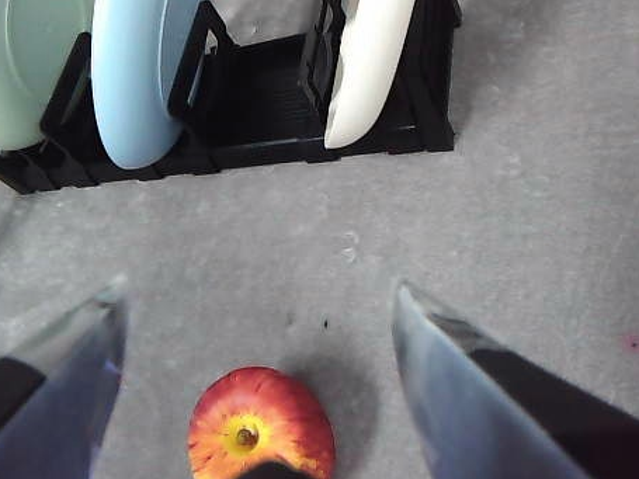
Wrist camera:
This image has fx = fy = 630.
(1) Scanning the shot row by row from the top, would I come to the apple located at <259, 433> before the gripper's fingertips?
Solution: No.
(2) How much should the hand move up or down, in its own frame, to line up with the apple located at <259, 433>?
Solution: Down: 0.150 meters.
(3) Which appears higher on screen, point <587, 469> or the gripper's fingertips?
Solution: The gripper's fingertips.
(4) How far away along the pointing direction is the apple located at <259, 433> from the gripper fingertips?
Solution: About 0.122 meters.
